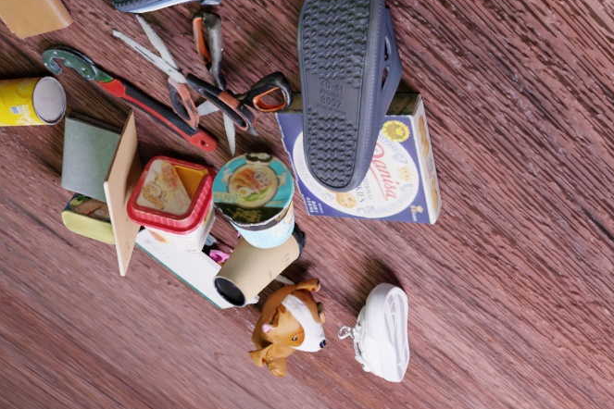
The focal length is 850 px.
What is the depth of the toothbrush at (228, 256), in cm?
136.5
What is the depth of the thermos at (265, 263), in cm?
125.3
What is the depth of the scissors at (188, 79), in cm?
106.2
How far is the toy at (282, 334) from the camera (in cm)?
135.5
